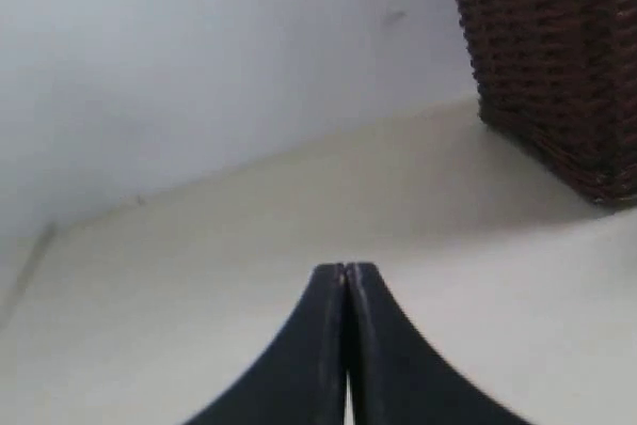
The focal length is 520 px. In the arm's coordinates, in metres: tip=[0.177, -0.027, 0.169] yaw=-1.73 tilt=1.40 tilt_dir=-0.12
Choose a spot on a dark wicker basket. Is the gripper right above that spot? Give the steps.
Dark wicker basket: at (576, 58)
Spot straight below the gripper: below the picture
Error right in the picture ≈ 0.161 m
Error up in the picture ≈ 0.293 m
Picture right, in the arm's axes = (cos(yaw), sin(yaw)) = (cos(-1.73), sin(-1.73)) = (-0.159, -0.987)
Picture up, in the arm's axes = (-sin(yaw), cos(yaw)) = (0.987, -0.159)
Move = error right × picture right + error up × picture up = 0.161 × (-0.159, -0.987) + 0.293 × (0.987, -0.159) = (0.264, -0.205) m
Goal = tip + move = (0.177, -0.027) + (0.264, -0.205) = (0.441, -0.232) m
Length of the move = √(0.264² + (-0.205)²) = 0.334 m
Lined up (within 0.02 m)? 0.334 ≥ 0.02, so no
